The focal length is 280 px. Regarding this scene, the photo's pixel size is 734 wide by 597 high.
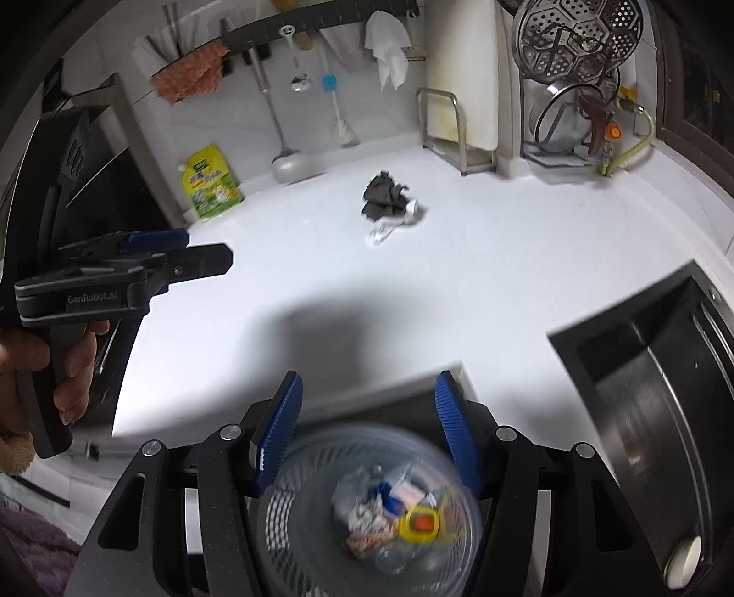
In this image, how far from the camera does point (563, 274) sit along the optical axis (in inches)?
11.24

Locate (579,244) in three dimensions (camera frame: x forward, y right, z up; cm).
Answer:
(31.1, 30.0, 9.8)

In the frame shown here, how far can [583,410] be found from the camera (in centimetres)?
18.5

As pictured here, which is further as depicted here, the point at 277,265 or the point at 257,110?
the point at 257,110

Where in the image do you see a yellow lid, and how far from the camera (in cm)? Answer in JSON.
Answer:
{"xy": [422, 524], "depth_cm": 37.8}

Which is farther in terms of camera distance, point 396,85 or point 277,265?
point 396,85

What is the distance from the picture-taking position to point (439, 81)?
0.411 m

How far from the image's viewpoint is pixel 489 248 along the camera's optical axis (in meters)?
0.337

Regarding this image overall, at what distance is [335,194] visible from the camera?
518mm

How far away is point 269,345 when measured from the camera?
0.304 m

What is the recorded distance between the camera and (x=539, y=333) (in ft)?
0.806

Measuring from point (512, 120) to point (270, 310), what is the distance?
0.519 meters

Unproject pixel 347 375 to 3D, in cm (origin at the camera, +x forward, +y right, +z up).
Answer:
(26.3, -2.0, -5.9)

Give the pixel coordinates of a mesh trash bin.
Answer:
(293, 500)

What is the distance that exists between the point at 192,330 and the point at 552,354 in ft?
1.468

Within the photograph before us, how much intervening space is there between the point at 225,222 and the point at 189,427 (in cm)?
47.7

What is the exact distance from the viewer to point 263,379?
0.276m

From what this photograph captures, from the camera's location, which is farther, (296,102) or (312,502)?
(296,102)

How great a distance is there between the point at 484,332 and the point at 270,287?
27.7cm
